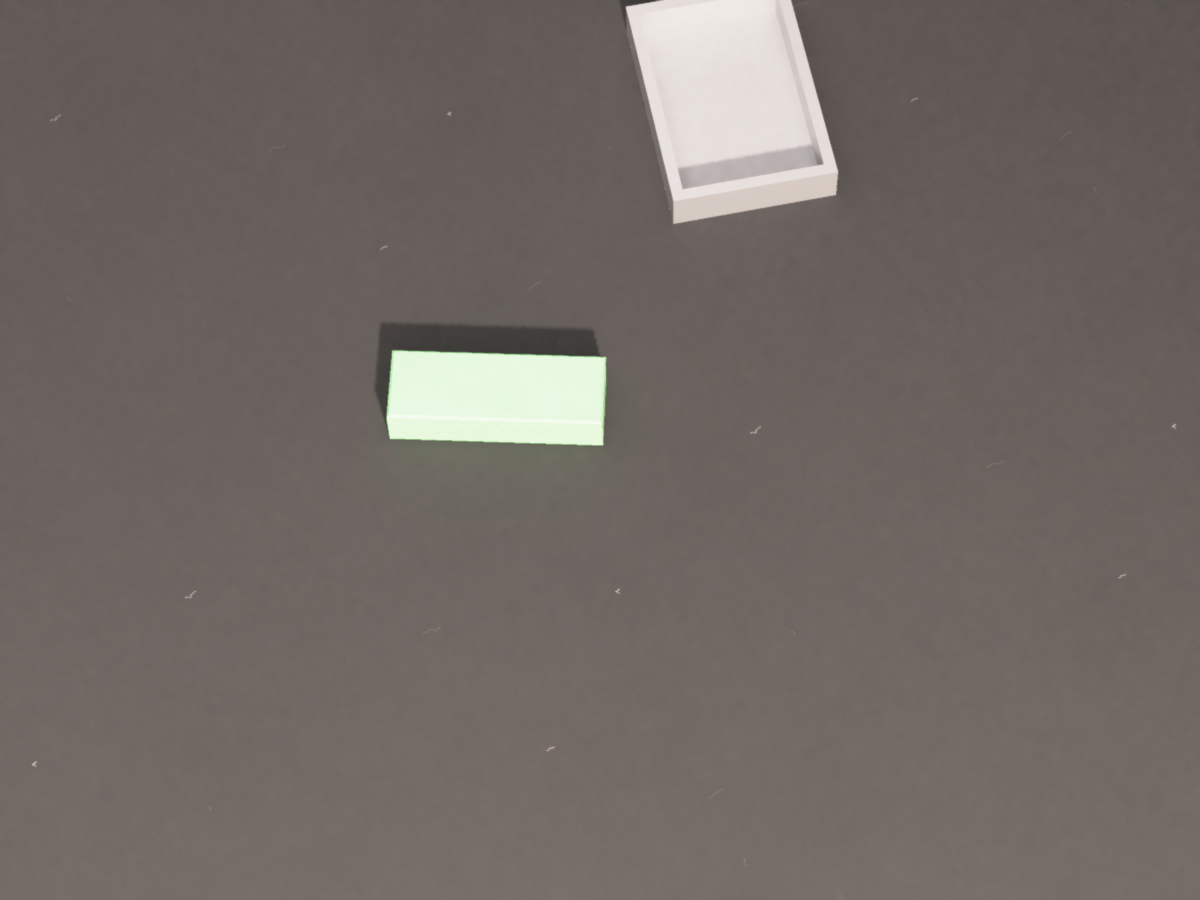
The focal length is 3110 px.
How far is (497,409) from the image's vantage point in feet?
3.806

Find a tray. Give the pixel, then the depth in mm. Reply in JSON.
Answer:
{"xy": [730, 105], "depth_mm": 1238}

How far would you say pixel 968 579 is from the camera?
45.10 inches

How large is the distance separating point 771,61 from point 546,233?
119 millimetres

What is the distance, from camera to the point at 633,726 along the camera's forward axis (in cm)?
112.1

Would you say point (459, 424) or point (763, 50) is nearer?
point (459, 424)

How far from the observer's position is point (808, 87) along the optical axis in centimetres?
122.5

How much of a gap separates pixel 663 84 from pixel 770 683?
261 mm

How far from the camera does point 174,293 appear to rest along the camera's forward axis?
1207mm

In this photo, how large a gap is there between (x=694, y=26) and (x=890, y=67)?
81mm

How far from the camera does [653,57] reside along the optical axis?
4.099 feet

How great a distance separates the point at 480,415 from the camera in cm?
115.9

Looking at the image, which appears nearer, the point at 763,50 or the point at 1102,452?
the point at 1102,452

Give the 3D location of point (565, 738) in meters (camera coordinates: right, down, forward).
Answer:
(-0.012, 0.104, 1.120)

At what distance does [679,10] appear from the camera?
4.087 ft

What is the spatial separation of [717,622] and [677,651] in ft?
0.061

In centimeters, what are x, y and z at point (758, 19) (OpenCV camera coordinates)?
(6.4, -17.4, 125.7)

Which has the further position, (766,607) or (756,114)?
(756,114)
